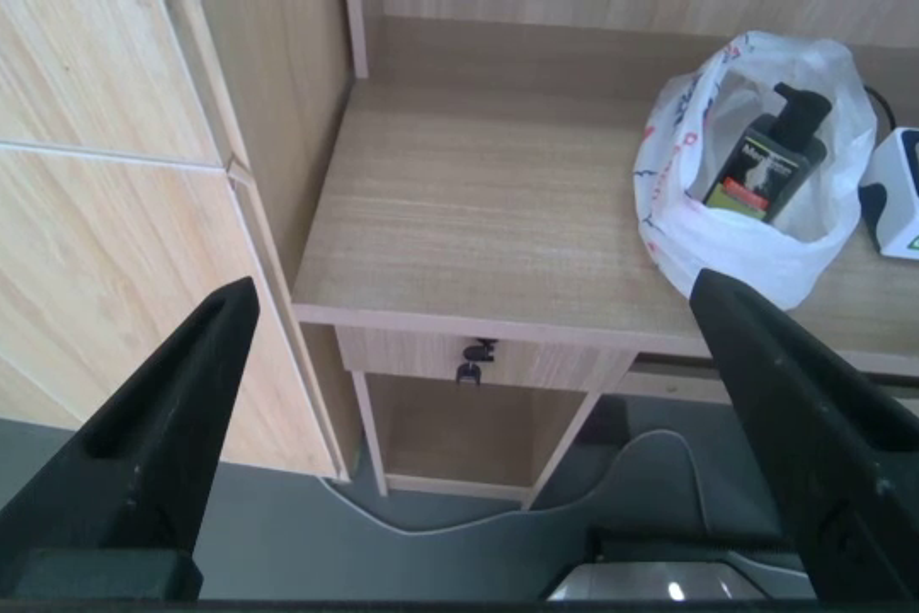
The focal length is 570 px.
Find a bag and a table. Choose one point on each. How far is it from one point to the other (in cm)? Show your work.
Bag: at (744, 254), depth ≈ 41.0 cm
Table: at (472, 220), depth ≈ 51.8 cm
Offset in the image plane ≈ 19.4 cm
Depth offset = 51.8 - 41.0 = 10.8 cm
Distance = √(offset in the image plane² + depth offset²) = √(19.4² + 10.8²) = 22.2 cm
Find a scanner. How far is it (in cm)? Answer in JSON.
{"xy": [906, 213], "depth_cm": 47.4}
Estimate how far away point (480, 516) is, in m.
1.029
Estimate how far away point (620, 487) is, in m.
1.055
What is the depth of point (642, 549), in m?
0.987
